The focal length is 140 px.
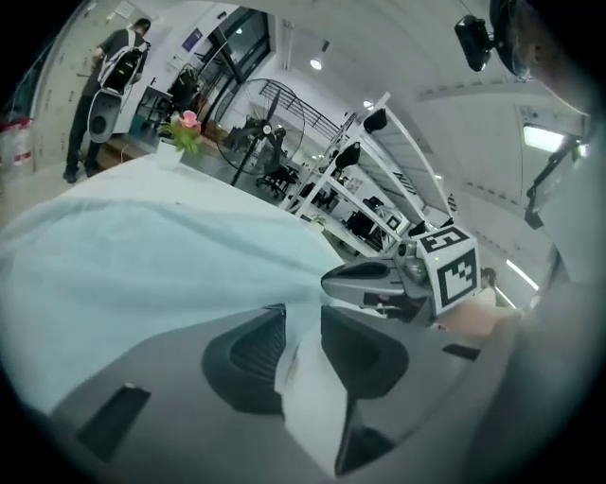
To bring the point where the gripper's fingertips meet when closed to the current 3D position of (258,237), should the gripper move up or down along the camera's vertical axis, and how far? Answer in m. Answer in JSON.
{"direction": "up", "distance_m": 0.054}

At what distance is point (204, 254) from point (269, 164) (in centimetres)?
125.1

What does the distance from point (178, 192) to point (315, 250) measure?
391 millimetres

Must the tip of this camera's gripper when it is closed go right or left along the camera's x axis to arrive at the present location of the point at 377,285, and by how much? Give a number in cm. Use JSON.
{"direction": "right", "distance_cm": 8.1}

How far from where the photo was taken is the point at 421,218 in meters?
1.533

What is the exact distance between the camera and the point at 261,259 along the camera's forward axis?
0.839ft

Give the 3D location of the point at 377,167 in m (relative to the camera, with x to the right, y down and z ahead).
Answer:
(0.762, -0.720, 1.277)

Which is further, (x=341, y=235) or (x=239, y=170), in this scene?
(x=341, y=235)

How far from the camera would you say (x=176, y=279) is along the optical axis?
0.418ft

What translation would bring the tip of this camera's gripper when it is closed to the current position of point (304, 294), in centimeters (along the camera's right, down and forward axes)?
(-0.5, 4.9, 13.9)

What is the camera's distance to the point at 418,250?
0.148m

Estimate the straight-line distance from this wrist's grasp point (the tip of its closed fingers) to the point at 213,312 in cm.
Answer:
11.0

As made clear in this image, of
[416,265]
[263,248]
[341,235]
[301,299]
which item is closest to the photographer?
[416,265]

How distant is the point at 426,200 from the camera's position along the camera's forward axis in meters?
1.934

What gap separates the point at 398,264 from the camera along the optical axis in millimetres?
174

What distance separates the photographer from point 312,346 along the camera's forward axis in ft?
0.543

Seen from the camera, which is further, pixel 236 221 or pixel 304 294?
pixel 236 221

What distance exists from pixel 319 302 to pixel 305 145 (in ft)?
22.530

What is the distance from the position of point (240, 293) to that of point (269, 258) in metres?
0.106

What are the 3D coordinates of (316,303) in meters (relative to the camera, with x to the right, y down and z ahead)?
(0.026, 0.120, 0.246)

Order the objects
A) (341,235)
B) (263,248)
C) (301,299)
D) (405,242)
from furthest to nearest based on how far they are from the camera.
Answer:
(341,235), (263,248), (301,299), (405,242)

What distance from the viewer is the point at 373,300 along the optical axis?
0.154 m

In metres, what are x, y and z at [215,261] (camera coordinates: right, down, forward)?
(-0.125, 0.033, 0.186)

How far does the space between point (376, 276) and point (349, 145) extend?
3.960 feet

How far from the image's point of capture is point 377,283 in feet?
0.517

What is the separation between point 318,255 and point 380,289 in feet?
0.918

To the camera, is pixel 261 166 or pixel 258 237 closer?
pixel 258 237
